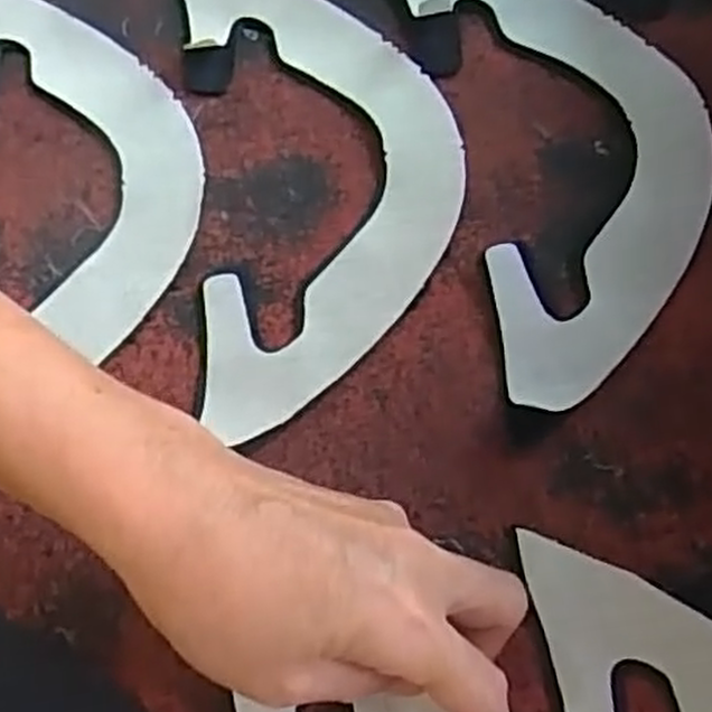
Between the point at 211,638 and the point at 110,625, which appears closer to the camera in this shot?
the point at 211,638

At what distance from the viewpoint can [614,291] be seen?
0.349 m

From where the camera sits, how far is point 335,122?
0.397 m

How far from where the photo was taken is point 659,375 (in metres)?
0.340

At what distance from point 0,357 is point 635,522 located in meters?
0.222

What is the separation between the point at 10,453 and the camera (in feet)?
0.808

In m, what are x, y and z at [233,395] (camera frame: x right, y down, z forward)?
(-0.047, 0.015, 0.345)

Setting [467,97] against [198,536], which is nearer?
[198,536]

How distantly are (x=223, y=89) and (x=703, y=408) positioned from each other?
257mm

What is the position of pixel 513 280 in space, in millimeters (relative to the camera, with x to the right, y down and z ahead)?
(65, -31, 354)

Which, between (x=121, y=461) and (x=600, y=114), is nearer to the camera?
(x=121, y=461)

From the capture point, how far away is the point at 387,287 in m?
0.361

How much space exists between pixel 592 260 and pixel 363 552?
168 millimetres

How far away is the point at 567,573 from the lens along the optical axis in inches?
12.20

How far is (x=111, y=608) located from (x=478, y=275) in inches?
7.49

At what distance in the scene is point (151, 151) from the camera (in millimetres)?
393

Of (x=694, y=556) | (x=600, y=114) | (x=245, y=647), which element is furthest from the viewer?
(x=600, y=114)

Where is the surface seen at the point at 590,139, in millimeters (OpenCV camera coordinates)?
(106, -98, 386)

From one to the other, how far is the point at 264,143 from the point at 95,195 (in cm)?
7.7

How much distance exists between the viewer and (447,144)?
38.4 centimetres

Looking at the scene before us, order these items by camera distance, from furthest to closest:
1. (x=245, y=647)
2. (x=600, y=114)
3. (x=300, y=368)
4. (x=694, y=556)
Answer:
(x=600, y=114) > (x=300, y=368) > (x=694, y=556) > (x=245, y=647)

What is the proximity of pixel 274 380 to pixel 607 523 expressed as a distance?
13.8 centimetres

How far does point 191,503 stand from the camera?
0.252 m
